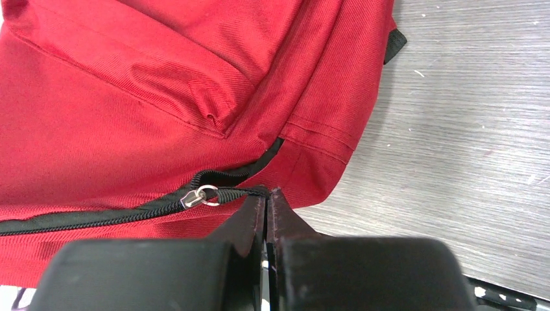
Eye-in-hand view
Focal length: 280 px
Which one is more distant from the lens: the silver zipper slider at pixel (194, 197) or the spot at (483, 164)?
Farther: the spot at (483, 164)
